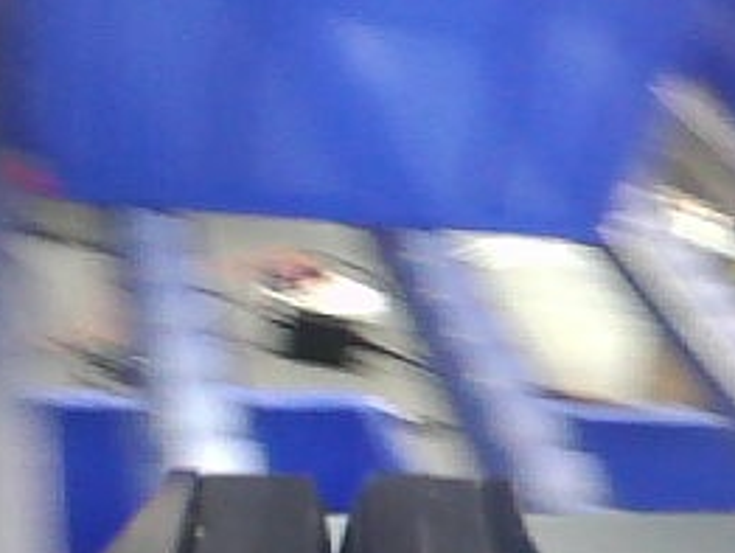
the point at (192, 122) minus the point at (427, 540) depth (centimeters) ... 53.3
the point at (433, 21) minus the point at (150, 512) depth (centimeters) ... 53.0
the point at (509, 200) minus the point at (281, 512) depth (centimeters) ... 61.1
spatial distance the point at (509, 200) to the point at (427, 540) (centimeters) ... 62.2
depth at the point at (15, 506) (centimeters) ... 44.8
Euclidean the point at (150, 512)–the point at (281, 512) (centimeters) ... 1.0
